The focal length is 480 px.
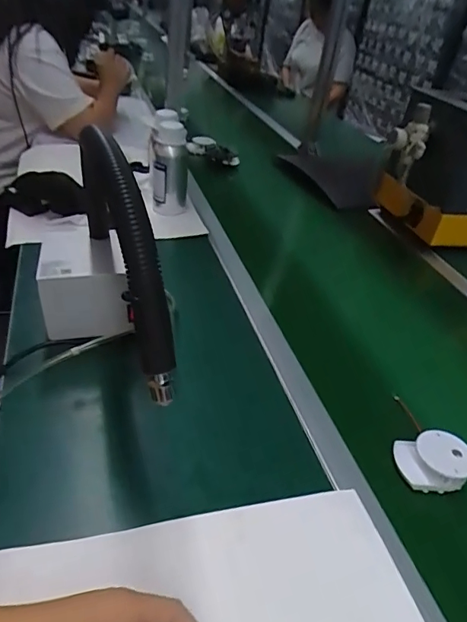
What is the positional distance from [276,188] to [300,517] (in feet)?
3.71

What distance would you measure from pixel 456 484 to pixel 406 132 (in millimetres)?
742

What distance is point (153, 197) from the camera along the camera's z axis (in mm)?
1016

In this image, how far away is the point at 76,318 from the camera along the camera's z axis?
2.143 ft

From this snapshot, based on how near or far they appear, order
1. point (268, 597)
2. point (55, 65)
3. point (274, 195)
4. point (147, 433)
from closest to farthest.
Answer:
point (268, 597)
point (147, 433)
point (55, 65)
point (274, 195)

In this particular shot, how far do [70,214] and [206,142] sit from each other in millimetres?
575

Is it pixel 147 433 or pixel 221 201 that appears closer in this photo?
pixel 147 433

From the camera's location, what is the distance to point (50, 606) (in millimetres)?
335

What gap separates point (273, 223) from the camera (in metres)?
1.56

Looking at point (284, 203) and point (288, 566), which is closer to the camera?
point (288, 566)

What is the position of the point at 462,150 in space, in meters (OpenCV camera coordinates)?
(0.449, -0.314, 0.946)

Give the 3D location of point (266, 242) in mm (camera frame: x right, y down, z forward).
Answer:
(112, -230, 1628)

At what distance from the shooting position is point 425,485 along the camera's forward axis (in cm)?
53.3

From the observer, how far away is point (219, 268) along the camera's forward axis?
3.286ft

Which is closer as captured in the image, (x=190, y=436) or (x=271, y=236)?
(x=190, y=436)

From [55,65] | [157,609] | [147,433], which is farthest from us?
[55,65]

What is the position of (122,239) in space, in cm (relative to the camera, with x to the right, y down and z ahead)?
(-14.1, -9.1, 61.2)

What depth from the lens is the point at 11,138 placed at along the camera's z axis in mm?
1190

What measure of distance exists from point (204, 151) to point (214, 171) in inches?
2.49

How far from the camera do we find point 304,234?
1.30 m

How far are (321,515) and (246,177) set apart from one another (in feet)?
3.71

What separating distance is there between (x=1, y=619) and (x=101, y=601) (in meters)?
0.06

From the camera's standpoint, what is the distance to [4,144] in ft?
3.96
